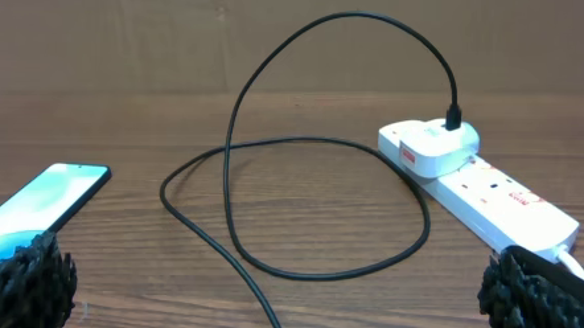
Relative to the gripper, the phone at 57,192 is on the left.
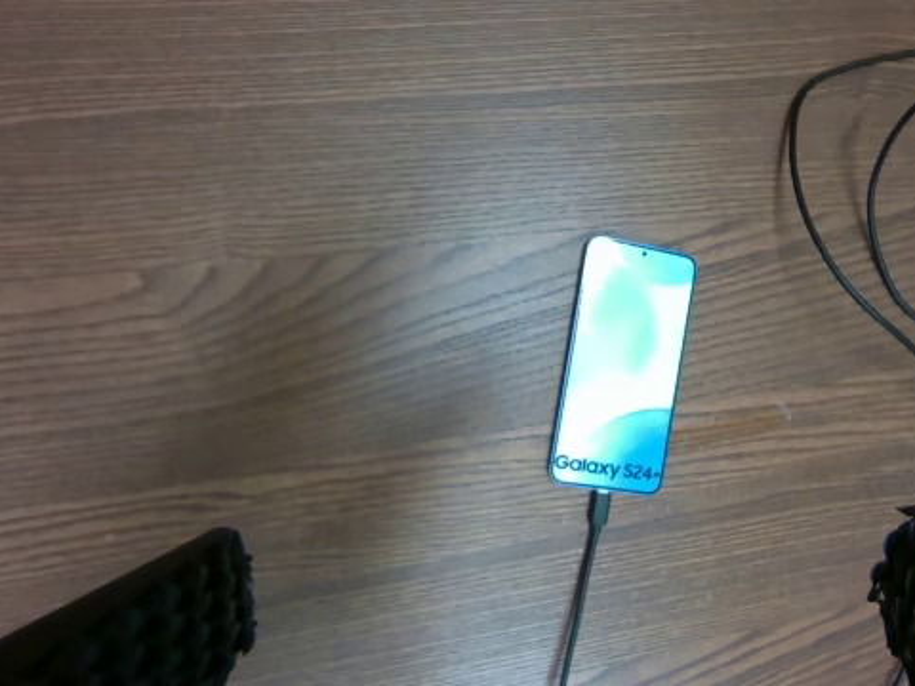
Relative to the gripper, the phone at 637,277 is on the right.
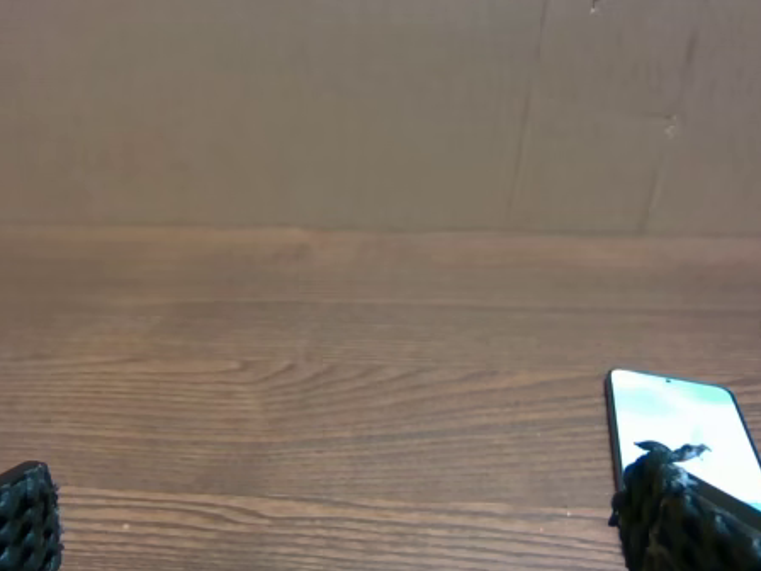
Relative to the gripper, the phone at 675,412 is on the right.
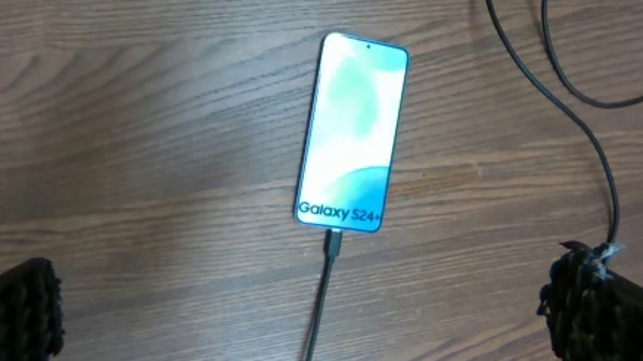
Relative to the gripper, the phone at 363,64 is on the right.
